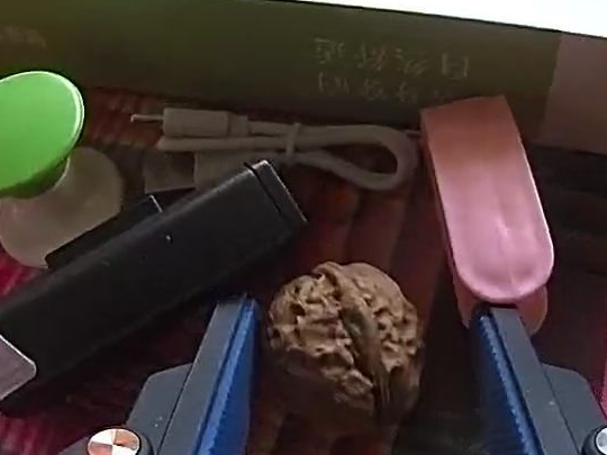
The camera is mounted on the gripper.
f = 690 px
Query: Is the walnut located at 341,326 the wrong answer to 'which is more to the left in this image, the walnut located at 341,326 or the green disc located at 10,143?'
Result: Yes.
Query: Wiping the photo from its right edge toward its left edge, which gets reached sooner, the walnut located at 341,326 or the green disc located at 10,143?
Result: The walnut.
